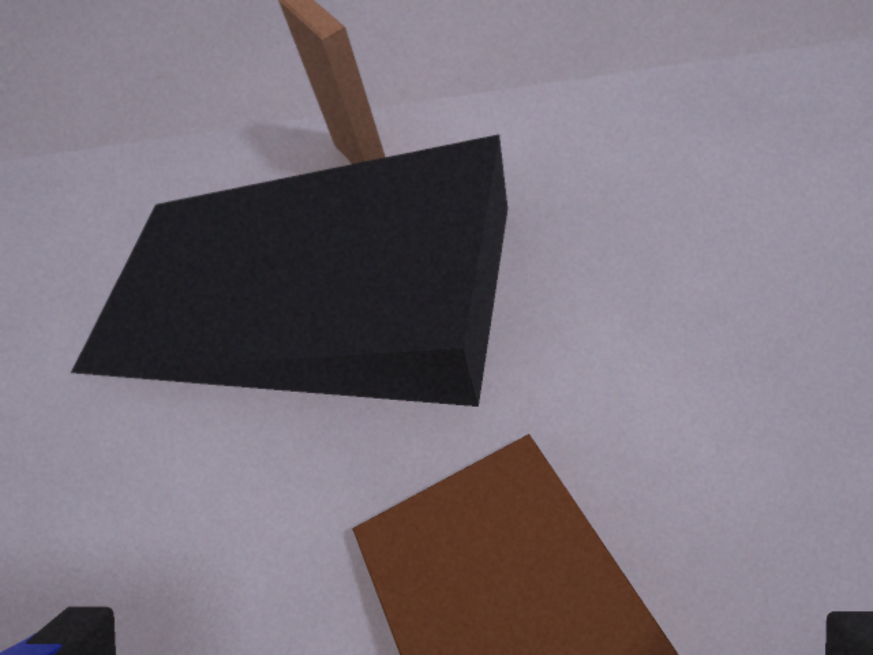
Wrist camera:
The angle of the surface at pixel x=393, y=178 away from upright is 76°.
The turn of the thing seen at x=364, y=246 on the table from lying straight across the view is 10°.
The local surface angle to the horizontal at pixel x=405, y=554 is 10°.
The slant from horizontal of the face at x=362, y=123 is 90°.
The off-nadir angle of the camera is 34°.
